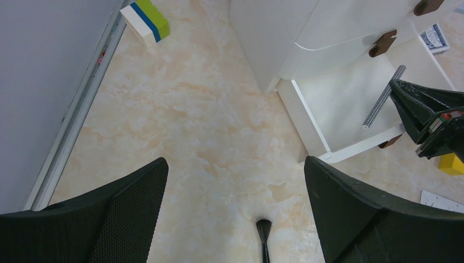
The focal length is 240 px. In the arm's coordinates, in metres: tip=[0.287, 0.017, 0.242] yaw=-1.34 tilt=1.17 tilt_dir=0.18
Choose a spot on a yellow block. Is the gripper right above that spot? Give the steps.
Yellow block: at (451, 165)
Spot straight below the gripper: (219, 187)
Error right in the picture: about 0.382 m
Error up in the picture: about 0.035 m
Picture right, in the arm's axes = (cos(yaw), sin(yaw)) = (cos(-1.34), sin(-1.34)) = (0.229, -0.973)
Picture up, in the arm's axes = (-sin(yaw), cos(yaw)) = (0.973, 0.229)
Move = error right * picture right + error up * picture up = 0.382 * (0.229, -0.973) + 0.035 * (0.973, 0.229) = (0.122, -0.364) m
Target = tip + move = (0.287, 0.017) + (0.122, -0.364) = (0.409, -0.347) m
Length of the move = sqrt(0.122^2 + (-0.364)^2) = 0.384 m
Lined up (within 0.02 m)? 0.384 >= 0.02, so no
